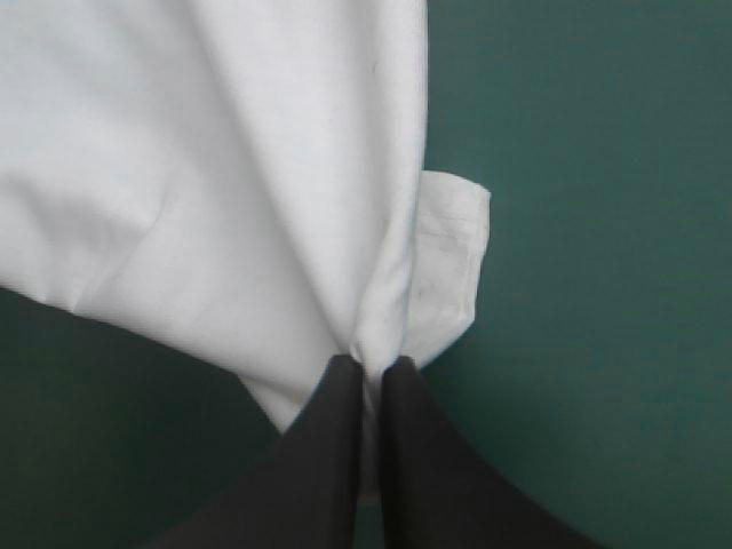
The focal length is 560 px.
deeper object, the surface at (248, 358) vs the surface at (31, 355): surface at (31, 355)
camera-to-surface at (225, 316) distance (inches): 7.0
estimated depth of the surface at (121, 515) (inches): 7.9
range to the surface at (446, 321) (inches): 7.6
the surface at (126, 525) camera distance (inches): 7.9
the surface at (178, 499) z distance from camera (inches): 7.8
